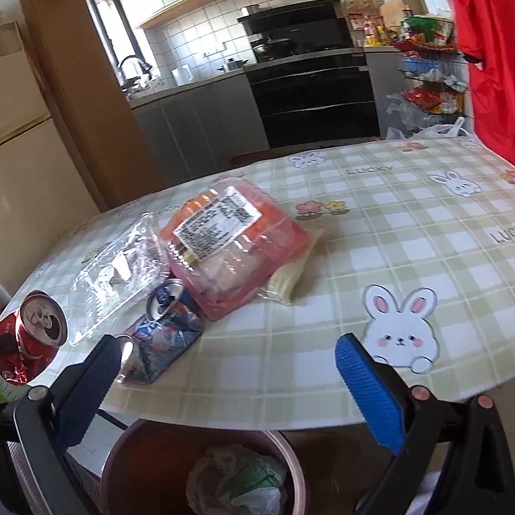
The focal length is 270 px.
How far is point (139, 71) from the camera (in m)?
1.80
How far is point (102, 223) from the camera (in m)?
0.66
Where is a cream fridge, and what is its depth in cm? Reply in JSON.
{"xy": [7, 177], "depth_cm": 56.8}
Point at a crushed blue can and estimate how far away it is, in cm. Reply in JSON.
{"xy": [169, 326], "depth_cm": 25.7}
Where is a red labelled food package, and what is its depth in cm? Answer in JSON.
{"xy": [227, 240], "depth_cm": 26.8}
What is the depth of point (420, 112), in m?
1.01
